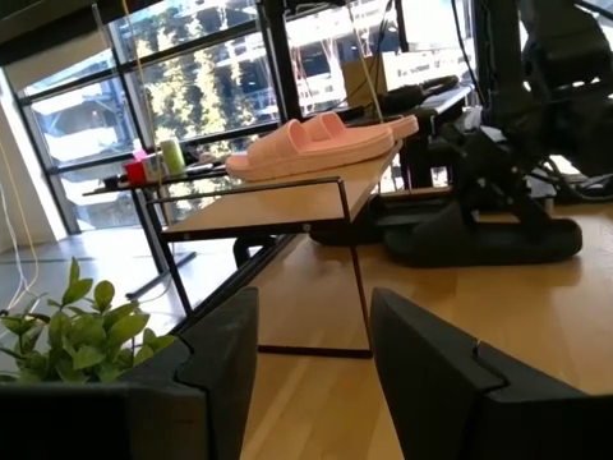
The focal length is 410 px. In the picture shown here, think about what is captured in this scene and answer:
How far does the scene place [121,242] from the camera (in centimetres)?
366.5

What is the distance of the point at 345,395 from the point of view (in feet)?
1.178

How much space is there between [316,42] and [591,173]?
3.498 feet

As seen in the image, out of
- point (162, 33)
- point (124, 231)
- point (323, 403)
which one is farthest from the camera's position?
point (124, 231)

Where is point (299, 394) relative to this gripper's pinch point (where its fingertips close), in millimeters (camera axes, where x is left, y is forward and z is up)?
(10, 261, -128)

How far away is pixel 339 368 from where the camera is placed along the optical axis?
0.394 meters

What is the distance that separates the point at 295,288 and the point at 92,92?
146.84 inches

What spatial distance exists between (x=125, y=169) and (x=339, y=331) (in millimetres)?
2412

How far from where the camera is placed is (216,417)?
2.40 inches

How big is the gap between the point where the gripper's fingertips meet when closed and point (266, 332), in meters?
0.385

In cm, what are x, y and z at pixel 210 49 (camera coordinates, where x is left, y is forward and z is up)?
(75.2, 316.1, 140.0)

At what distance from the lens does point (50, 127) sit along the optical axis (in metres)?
3.759

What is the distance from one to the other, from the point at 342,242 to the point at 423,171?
18.85 inches

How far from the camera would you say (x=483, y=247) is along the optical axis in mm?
528

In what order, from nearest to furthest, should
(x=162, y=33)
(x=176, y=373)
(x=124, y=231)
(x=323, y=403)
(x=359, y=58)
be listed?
(x=176, y=373) → (x=323, y=403) → (x=359, y=58) → (x=162, y=33) → (x=124, y=231)

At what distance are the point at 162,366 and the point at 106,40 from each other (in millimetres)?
3936

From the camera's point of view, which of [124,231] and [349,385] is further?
[124,231]

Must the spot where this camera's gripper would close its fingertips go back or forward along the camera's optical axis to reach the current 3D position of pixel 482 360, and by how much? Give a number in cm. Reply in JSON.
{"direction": "back", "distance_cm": 4.1}

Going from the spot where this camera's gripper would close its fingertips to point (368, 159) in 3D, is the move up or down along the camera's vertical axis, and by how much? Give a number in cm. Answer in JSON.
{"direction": "up", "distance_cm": 11.6}

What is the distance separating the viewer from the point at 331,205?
0.374 meters

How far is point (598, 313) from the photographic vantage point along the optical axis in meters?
0.399

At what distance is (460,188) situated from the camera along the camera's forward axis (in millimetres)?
557

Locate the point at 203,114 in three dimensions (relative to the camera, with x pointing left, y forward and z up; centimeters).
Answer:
(83.8, 330.3, 93.5)

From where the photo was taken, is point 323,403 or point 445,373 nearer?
point 445,373

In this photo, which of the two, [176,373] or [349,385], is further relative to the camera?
[349,385]

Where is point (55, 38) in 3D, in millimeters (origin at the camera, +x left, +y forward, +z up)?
(2198, 3460, 1671)

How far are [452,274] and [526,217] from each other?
0.108 m
